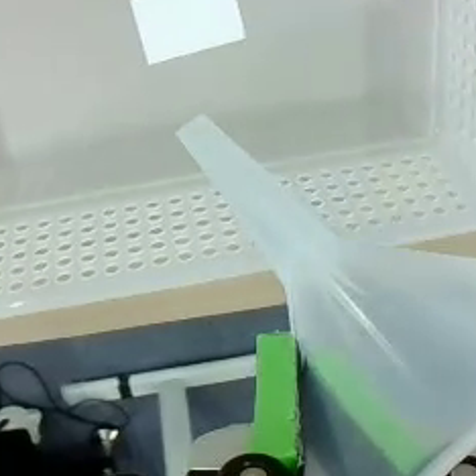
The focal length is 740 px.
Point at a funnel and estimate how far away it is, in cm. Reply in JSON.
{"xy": [438, 359], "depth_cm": 12.4}
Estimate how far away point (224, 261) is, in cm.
34.6
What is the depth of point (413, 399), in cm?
11.8
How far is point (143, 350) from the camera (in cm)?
157.0
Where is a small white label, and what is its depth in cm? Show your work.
Location: (194, 17)
Edges: (139, 31), (236, 5)
Size in the image = √((236 - 139)² + (31 - 5)²) = 100 px
Real size ≈ 4.9 cm
Depth = focal length × real size / size in the image = 740 × 4.9 / 100 = 36.3 cm
